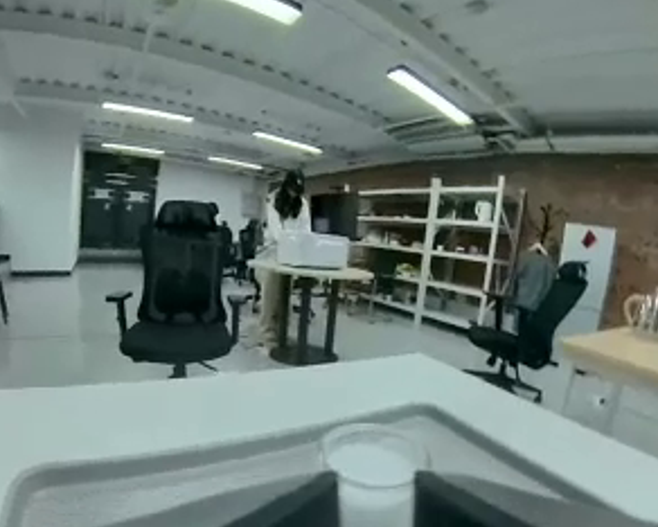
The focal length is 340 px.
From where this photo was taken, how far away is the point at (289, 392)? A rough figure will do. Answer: By my estimate, the point at (289, 392) is 0.3 meters from the camera.
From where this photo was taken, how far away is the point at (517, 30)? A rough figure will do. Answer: By my estimate, the point at (517, 30) is 1.7 meters from the camera.
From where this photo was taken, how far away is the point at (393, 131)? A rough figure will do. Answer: By my estimate, the point at (393, 131) is 3.7 meters from the camera.
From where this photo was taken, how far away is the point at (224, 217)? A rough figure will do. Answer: By my estimate, the point at (224, 217) is 4.8 meters from the camera.
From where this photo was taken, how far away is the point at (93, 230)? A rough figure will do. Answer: By my estimate, the point at (93, 230) is 4.1 meters from the camera.
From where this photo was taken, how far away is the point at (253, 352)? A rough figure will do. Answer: By my estimate, the point at (253, 352) is 2.0 meters from the camera.
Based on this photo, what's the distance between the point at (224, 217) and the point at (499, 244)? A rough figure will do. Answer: Measured point to point, the point at (224, 217) and the point at (499, 244) are 3.6 meters apart.
